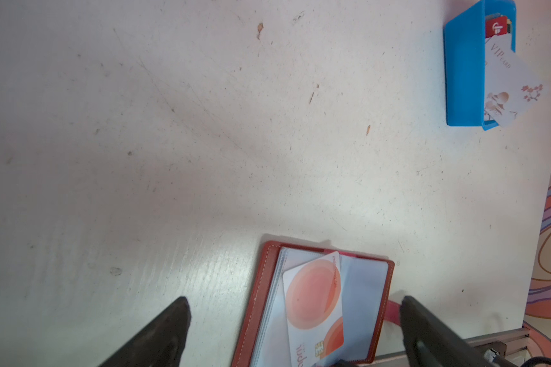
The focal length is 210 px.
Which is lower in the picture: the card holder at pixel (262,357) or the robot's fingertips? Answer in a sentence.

In the picture, the card holder at pixel (262,357) appears lower than the robot's fingertips.

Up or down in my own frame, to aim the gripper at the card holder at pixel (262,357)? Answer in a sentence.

It's down in the gripper's frame.

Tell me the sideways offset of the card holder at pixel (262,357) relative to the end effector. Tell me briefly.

2.4 centimetres left, more or less.

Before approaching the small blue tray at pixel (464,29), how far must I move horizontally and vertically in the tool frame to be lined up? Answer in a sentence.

Shift 19.0 centimetres right and 12.8 centimetres up.

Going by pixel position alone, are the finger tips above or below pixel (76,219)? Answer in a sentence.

In the photo, the finger tips are below pixel (76,219).

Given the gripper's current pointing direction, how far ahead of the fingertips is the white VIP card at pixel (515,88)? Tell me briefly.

About 20.3 centimetres, forward only.

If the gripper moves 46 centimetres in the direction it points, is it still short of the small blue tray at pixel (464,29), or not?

no

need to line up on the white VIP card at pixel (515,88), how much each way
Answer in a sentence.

Move 25.7 centimetres right and 7.3 centimetres up.

